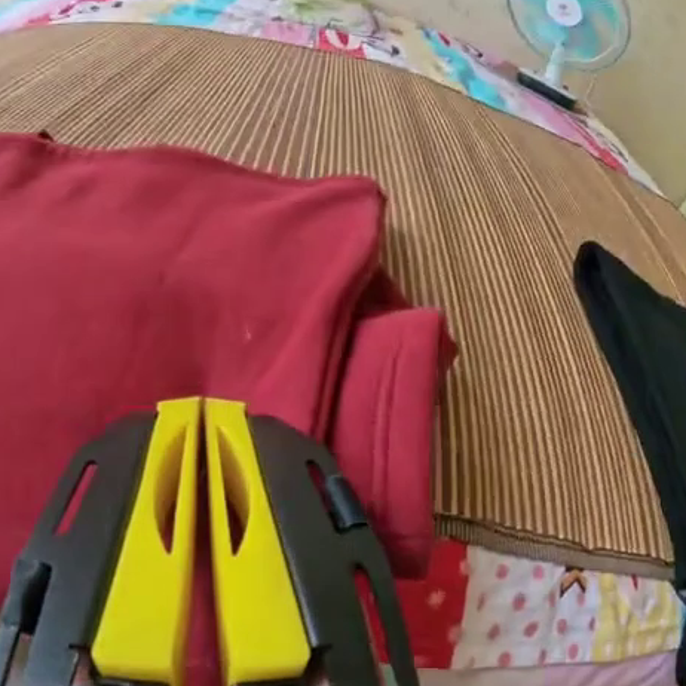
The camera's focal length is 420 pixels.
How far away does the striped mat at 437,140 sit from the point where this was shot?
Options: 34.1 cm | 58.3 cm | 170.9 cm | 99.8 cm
58.3 cm
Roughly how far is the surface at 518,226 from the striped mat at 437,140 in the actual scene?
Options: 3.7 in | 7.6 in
7.6 in
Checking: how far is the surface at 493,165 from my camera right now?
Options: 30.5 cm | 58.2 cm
58.2 cm
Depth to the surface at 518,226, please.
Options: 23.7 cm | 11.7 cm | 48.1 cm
48.1 cm
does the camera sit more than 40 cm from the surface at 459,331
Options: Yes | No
No
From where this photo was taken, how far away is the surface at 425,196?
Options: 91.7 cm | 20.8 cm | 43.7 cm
43.7 cm
